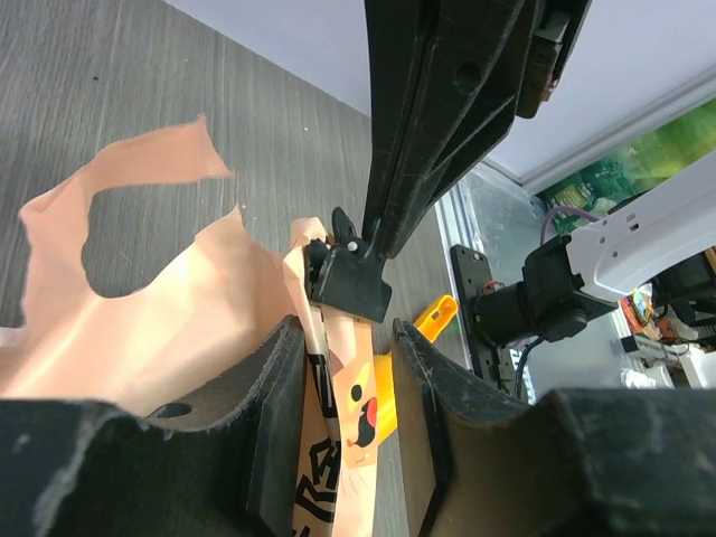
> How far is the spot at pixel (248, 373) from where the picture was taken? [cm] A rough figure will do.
The camera is separated from the spot at pixel (248, 373) by 9 centimetres.
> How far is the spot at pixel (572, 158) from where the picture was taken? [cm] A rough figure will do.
The camera is separated from the spot at pixel (572, 158) by 75 centimetres.
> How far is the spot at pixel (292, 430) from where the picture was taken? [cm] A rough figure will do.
The camera is separated from the spot at pixel (292, 430) by 11 centimetres.
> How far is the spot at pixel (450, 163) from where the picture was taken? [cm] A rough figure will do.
The camera is separated from the spot at pixel (450, 163) by 19 centimetres.
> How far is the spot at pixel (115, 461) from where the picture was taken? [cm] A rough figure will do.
The camera is separated from the spot at pixel (115, 461) by 4 centimetres.
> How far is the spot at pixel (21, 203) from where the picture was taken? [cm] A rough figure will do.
The camera is separated from the spot at pixel (21, 203) by 25 centimetres.
